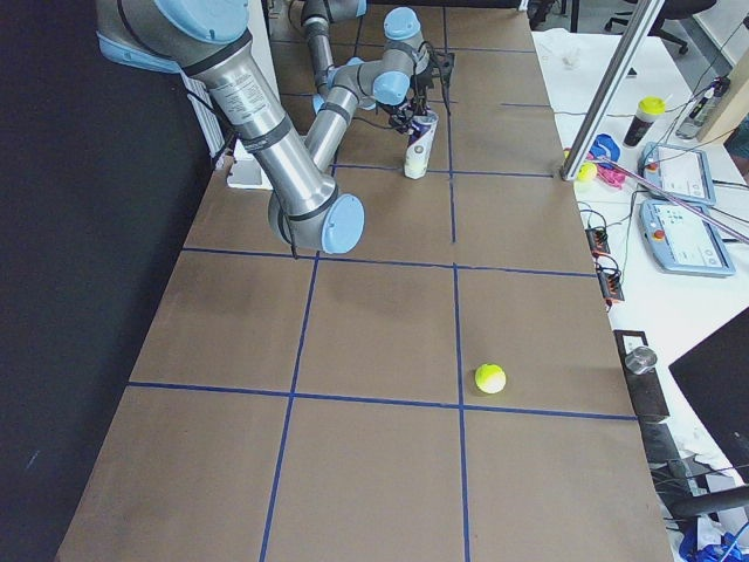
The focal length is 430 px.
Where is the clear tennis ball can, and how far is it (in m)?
(424, 124), 1.292 m
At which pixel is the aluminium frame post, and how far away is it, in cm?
(636, 39), 104.8 cm
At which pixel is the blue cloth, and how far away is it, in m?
(604, 145), 1.687 m
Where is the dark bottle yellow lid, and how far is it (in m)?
(650, 108), 1.561 m
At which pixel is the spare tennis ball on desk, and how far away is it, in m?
(588, 172), 1.553 m
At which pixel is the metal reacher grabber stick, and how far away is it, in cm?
(641, 180), 155.7 cm
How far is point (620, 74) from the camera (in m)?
1.12
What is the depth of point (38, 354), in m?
0.86
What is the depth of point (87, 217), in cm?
96.3
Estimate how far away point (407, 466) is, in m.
0.93
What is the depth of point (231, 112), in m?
0.67
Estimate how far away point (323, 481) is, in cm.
91.6
